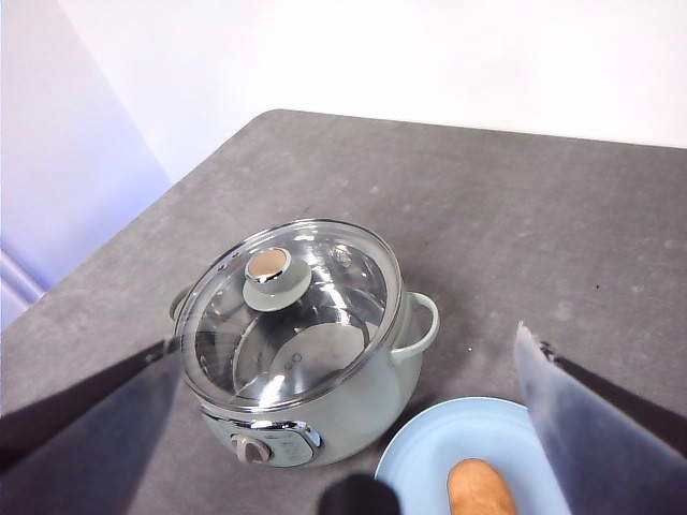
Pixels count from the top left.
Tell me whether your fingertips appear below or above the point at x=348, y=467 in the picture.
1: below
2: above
2
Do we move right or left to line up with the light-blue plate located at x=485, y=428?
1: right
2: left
1
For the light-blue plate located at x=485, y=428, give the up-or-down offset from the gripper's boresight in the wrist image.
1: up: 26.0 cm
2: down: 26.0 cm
2
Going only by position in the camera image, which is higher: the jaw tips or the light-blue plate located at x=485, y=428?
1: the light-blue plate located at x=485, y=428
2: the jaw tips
2
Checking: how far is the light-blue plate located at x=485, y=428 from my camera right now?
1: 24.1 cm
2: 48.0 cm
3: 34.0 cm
2
